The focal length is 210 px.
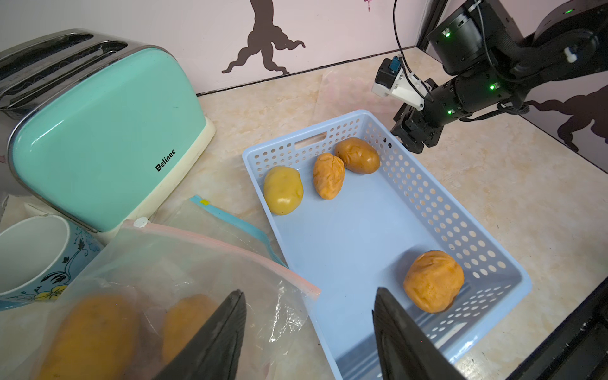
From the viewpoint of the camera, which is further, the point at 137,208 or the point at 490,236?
the point at 137,208

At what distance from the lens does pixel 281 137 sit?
0.361 m

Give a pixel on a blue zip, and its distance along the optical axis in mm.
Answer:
(230, 220), 352 mm

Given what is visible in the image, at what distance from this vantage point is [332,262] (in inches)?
12.96

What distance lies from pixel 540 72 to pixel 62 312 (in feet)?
1.692

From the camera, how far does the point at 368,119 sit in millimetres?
407

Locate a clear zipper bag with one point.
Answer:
(184, 263)

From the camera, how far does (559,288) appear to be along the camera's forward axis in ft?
1.067

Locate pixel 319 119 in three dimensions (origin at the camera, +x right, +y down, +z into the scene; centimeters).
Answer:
(3.2, -14.2, 51.7)

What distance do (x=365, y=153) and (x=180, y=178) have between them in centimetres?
33.8

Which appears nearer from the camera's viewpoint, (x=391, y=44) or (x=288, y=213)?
(x=288, y=213)

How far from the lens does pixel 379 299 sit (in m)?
0.091

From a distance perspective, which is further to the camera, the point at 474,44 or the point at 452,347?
the point at 474,44

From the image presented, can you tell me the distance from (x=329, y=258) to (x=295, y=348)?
11.8 cm

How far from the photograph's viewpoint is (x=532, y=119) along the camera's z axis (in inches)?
23.48

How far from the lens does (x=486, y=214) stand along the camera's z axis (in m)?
0.392

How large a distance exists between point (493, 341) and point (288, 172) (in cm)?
36.2

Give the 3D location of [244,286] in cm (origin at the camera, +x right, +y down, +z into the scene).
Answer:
(-6.8, 10.7, 23.3)

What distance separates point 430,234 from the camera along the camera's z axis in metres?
0.362
